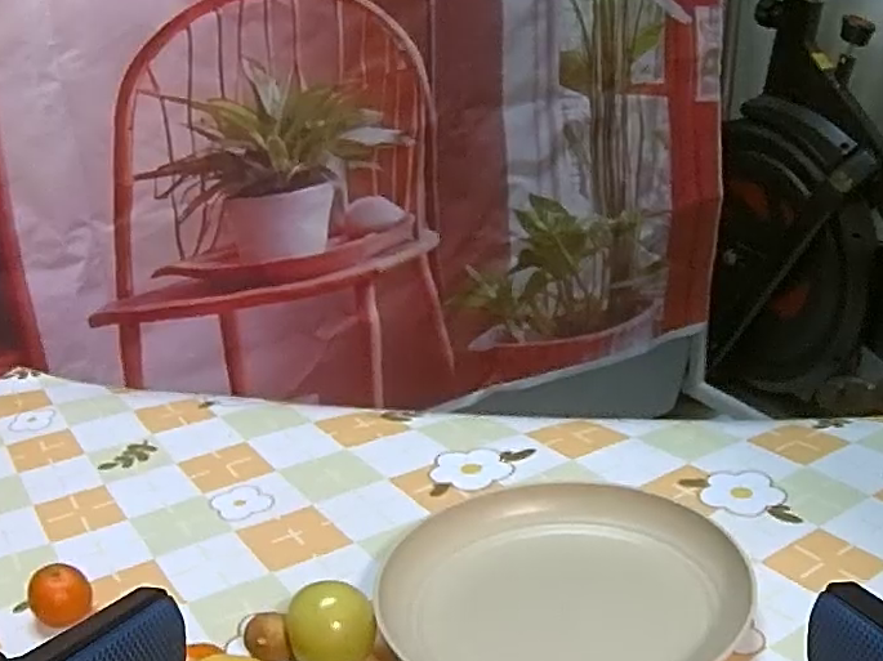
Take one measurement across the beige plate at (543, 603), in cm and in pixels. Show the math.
True size ≈ 19.1 cm
Edge pixels: (375, 603), (753, 603)
Size in pixels = 753 - 375 = 378 px
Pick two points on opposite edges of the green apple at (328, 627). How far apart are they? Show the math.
True size ≈ 4.2 cm
Edge pixels: (289, 633), (374, 621)
Size in pixels = sqrt((374 - 289)^2 + (633 - 621)^2) = 86 px
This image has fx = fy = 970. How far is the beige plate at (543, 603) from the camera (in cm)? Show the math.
Depth = focal length * true size / size in pixels = 970 * 19.1 / 378 = 49.0 cm
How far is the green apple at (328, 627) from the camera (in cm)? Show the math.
Depth = focal length * true size / size in pixels = 970 * 4.2 / 86 = 47.4 cm
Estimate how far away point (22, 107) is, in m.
0.903
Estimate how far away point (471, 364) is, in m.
1.345
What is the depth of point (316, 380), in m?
1.218
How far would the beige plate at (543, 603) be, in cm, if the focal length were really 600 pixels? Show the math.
Depth = focal length * true size / size in pixels = 600 * 19.1 / 378 = 30.3 cm
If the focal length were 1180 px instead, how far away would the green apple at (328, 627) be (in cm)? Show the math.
Depth = focal length * true size / size in pixels = 1180 * 4.2 / 86 = 57.6 cm
